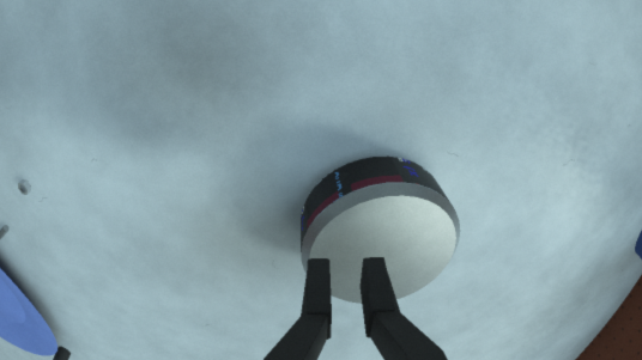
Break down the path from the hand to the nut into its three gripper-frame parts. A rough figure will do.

0.21 m left; 0.01 m up; 0.05 m forward

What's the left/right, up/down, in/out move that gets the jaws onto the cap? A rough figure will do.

0.33 m left; 0.24 m down; 0.03 m forward

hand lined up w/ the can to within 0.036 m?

Yes

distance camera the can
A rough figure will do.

0.15 m

